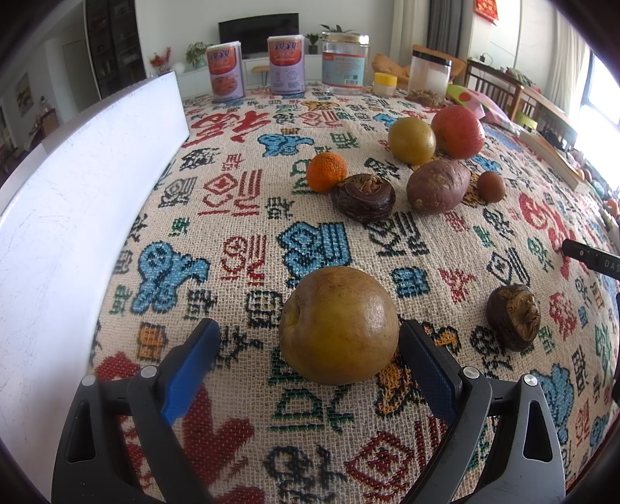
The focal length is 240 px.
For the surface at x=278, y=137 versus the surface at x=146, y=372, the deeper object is the surface at x=278, y=137.
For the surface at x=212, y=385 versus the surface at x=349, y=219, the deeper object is the surface at x=349, y=219.
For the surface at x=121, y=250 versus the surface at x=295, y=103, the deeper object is the surface at x=295, y=103.
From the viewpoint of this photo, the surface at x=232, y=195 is 18.1 cm away.
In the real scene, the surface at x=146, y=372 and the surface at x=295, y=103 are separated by 39.2 cm, point to point.
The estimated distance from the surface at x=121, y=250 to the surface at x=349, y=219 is 17.8 cm.
